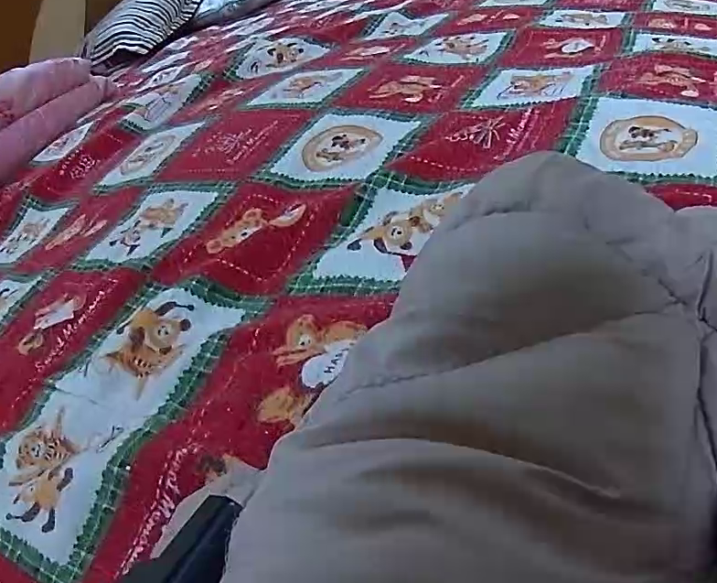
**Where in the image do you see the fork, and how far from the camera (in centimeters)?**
I don't see the fork anywhere in the frame.

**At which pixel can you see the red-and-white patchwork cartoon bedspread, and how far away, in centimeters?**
x=382, y=147, 34.0 cm

